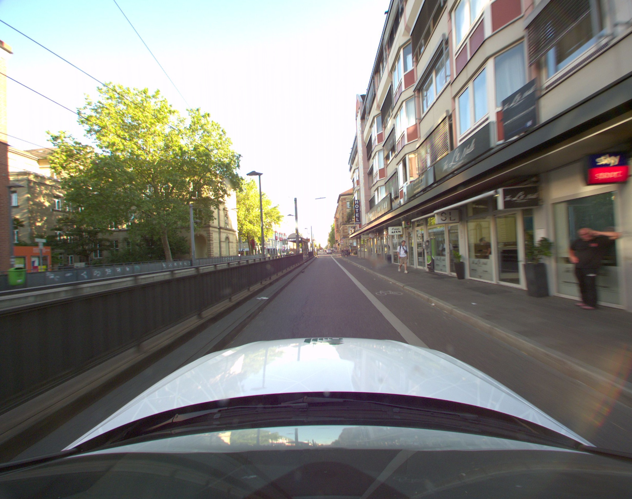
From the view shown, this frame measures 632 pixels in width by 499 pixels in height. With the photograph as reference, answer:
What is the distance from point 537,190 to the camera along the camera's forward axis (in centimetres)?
580

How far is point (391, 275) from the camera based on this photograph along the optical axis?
476 inches

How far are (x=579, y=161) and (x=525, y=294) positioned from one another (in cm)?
328

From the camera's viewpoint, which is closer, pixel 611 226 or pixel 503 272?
pixel 611 226

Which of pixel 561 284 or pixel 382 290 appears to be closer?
pixel 561 284

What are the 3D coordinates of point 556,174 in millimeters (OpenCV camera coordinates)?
(5434, -1687, 5453)

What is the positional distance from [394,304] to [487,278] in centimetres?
405

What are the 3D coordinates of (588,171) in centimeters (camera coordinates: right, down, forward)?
(476, -134, 419)

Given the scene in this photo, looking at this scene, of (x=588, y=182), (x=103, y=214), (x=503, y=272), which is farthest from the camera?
(x=103, y=214)

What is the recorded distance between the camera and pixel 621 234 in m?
4.27

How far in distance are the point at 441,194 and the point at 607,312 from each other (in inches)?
214

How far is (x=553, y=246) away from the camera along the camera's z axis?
5.66 m

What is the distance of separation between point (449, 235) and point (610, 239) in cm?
726

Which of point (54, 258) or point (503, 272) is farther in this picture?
point (54, 258)

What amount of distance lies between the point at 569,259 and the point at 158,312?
7731 millimetres

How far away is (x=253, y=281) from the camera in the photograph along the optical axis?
769 cm

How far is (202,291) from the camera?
4.57 meters

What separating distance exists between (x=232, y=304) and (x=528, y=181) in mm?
7850

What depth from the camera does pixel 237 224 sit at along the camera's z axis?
2119 inches

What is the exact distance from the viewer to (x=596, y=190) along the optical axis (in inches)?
183

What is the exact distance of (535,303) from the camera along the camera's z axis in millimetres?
5180

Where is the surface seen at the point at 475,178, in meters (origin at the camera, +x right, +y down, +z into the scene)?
(4.46, -1.99, 6.82)

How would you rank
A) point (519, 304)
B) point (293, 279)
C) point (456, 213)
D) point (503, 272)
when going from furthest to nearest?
point (293, 279), point (456, 213), point (503, 272), point (519, 304)
